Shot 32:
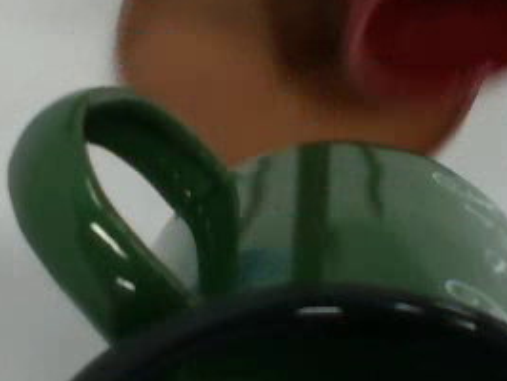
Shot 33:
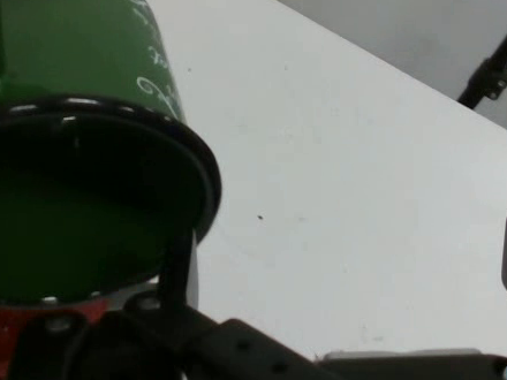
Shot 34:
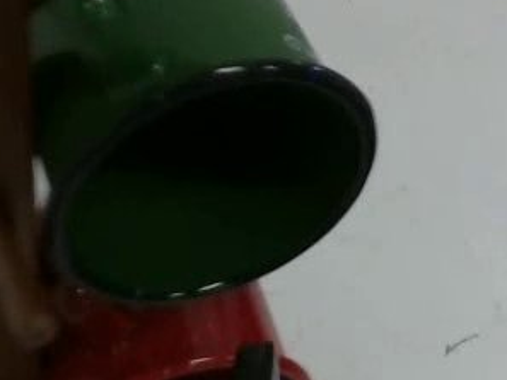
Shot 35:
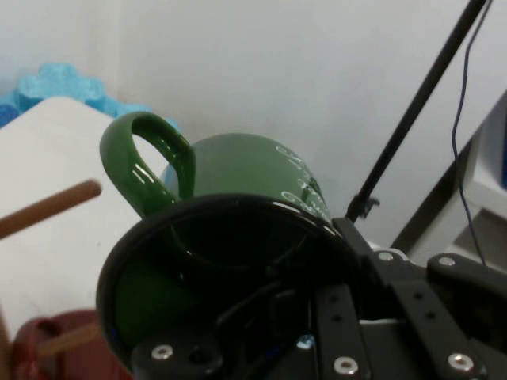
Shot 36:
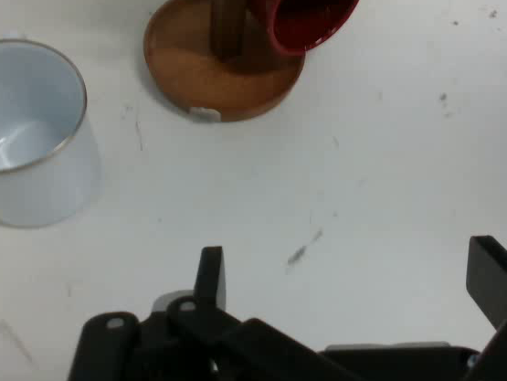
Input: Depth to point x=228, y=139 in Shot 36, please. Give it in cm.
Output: Approximately 49.1 cm
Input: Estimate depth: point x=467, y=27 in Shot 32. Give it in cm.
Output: Approximately 42.1 cm
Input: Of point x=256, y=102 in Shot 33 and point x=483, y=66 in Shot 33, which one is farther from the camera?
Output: Point x=483, y=66 in Shot 33
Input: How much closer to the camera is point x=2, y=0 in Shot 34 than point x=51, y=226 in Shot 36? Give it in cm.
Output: 21.4 cm
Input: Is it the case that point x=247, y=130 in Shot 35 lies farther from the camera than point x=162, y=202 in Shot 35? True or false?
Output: True
